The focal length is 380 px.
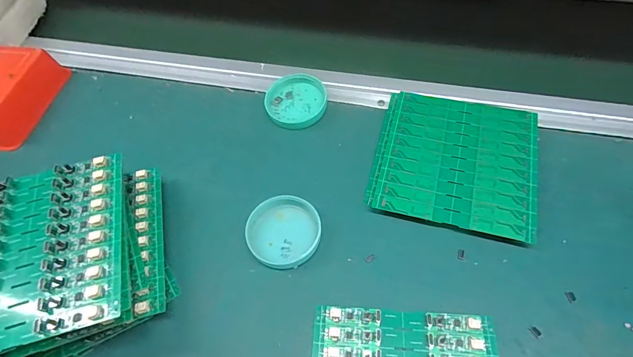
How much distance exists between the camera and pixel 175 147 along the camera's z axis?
0.41 metres

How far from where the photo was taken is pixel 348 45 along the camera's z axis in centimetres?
64.1

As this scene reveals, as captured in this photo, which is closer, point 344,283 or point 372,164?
point 344,283

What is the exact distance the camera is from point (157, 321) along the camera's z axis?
30.4 cm

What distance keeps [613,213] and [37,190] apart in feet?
1.59

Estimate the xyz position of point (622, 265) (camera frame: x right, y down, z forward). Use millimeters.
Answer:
(246, 70, 302)

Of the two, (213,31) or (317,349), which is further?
(213,31)

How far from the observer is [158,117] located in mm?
432

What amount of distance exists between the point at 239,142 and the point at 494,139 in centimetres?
25.7

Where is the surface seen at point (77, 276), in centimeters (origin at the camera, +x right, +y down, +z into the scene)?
(-16.7, 6.8, 26.2)

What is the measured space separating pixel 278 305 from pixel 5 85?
15.20 inches

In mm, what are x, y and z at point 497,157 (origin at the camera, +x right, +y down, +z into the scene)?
(168, -20, 349)

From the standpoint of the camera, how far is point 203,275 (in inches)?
12.63

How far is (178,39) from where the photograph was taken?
2.089ft

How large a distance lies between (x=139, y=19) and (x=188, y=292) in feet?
1.59

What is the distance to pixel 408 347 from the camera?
0.921 feet

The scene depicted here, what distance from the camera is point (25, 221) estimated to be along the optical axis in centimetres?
29.0

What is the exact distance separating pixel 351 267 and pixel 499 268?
122mm

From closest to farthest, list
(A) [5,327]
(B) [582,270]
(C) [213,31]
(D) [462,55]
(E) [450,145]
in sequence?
(A) [5,327], (B) [582,270], (E) [450,145], (D) [462,55], (C) [213,31]

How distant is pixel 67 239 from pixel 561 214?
0.40 m

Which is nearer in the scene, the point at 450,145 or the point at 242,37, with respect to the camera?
the point at 450,145

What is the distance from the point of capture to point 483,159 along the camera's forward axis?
1.146 ft

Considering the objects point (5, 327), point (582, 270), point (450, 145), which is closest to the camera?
point (5, 327)
